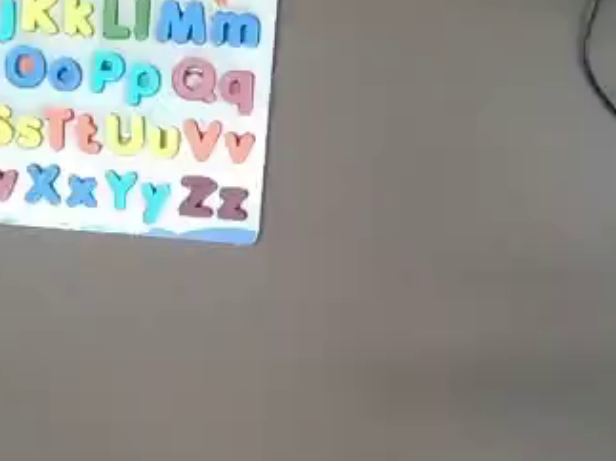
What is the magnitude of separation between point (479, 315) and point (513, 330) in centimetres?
3.1

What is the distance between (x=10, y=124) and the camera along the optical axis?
608 mm

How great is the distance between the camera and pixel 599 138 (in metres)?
0.605

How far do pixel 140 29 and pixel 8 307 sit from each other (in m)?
0.256

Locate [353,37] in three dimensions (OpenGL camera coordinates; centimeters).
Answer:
(3.5, 15.1, -60.3)

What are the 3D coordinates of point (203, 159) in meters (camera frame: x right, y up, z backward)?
(-0.086, 0.057, -0.607)

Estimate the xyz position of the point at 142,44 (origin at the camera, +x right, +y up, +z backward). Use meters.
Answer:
(-0.133, 0.148, -0.603)

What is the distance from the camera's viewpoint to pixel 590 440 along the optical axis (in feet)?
2.014

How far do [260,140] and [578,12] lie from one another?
0.264 meters

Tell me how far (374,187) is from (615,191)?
19.0 cm

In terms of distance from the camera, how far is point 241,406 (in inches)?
24.27

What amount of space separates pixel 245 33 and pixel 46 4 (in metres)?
0.162

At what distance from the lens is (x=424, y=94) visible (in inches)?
23.81

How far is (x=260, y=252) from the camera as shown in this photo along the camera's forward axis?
0.611m

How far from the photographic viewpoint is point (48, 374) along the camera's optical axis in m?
0.617

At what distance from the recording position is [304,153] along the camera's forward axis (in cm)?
60.7

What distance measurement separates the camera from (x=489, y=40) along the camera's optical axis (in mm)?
603

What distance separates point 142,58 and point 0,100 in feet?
0.403
